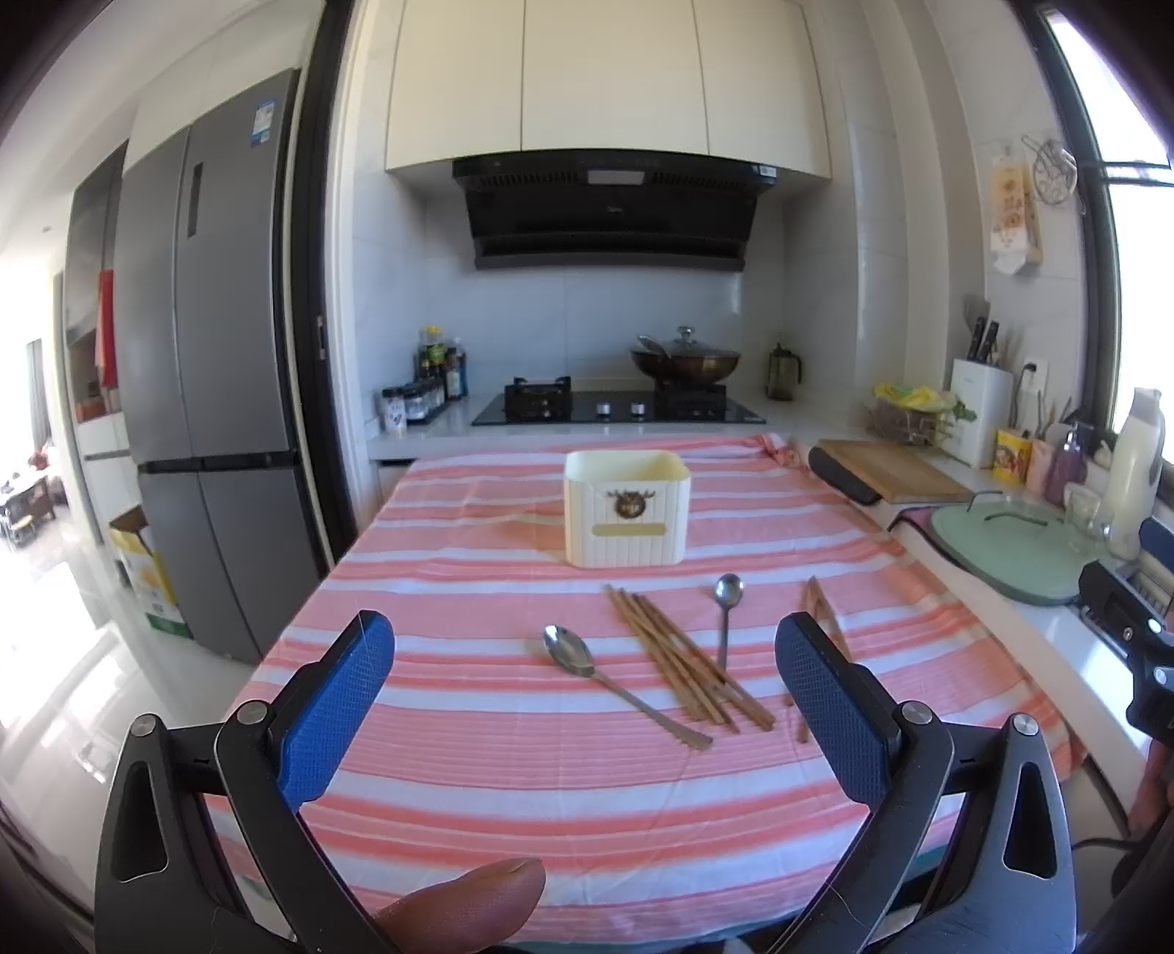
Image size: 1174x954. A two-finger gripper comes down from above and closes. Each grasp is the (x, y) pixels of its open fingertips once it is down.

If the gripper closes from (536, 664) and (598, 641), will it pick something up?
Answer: Yes

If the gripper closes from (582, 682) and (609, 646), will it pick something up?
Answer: No

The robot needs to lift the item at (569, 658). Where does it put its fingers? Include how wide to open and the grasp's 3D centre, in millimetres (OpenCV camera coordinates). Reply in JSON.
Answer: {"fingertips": [[544, 669], [586, 636]], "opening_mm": 65, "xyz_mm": [-16, 166, 431]}

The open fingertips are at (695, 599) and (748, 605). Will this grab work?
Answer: No

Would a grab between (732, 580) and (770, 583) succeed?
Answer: No

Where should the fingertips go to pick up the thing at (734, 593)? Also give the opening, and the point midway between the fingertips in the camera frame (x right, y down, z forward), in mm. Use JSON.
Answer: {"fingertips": [[707, 590], [748, 597]], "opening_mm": 51, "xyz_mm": [175, 130, 516]}

